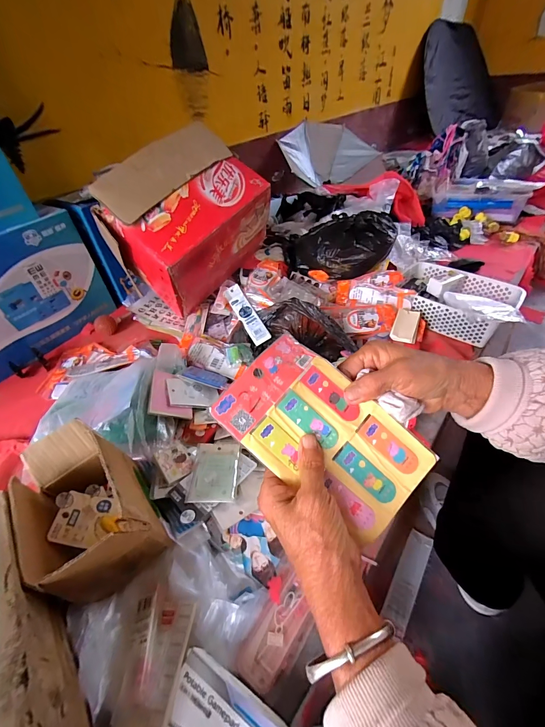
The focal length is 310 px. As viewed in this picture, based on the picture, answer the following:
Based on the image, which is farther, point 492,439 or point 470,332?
point 470,332

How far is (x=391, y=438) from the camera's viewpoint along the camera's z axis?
27.4 cm

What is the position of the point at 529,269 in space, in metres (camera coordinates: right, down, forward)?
(0.891, -0.326, 1.074)

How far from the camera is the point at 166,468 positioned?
1.821 ft

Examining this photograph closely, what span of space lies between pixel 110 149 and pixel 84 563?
1422mm

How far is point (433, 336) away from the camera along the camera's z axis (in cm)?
84.5

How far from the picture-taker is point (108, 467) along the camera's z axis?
433 mm

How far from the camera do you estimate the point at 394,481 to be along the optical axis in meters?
0.272

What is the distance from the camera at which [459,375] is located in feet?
0.902

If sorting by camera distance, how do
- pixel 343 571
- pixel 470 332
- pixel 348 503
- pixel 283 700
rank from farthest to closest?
pixel 470 332 > pixel 283 700 > pixel 348 503 > pixel 343 571

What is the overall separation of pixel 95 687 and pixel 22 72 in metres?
1.502

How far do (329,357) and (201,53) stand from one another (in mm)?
1191

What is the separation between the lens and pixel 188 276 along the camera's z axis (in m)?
0.791

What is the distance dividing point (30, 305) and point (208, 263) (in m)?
0.504

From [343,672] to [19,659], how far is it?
326 millimetres

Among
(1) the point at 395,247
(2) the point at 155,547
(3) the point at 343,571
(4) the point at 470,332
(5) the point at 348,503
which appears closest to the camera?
(3) the point at 343,571

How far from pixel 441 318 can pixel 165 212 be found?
0.738 m

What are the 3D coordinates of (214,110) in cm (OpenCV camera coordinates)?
(-23.1, -100.0, 122.4)

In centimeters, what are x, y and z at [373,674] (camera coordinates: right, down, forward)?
(5.7, 17.7, 17.7)

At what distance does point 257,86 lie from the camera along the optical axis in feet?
4.382

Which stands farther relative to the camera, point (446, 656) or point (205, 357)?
point (205, 357)

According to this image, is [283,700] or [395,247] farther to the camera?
[395,247]

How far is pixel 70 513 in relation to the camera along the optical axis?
1.585 ft
